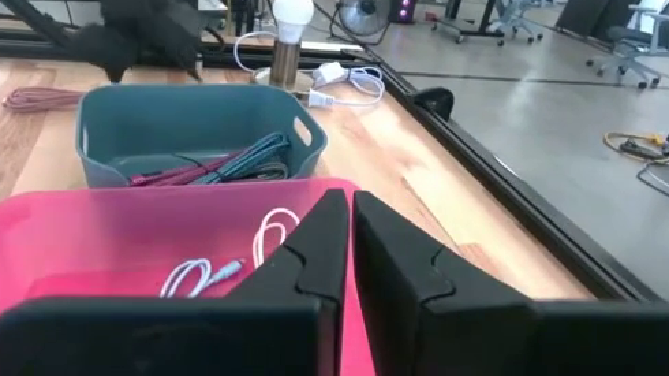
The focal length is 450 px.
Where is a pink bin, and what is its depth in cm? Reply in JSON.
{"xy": [86, 241], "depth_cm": 31.1}
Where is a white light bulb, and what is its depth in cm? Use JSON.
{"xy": [294, 2], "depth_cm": 60.1}
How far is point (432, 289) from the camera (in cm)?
6.1
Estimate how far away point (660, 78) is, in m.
4.083
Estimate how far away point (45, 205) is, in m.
0.293
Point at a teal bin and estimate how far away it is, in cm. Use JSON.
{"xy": [160, 127], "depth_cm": 45.7}
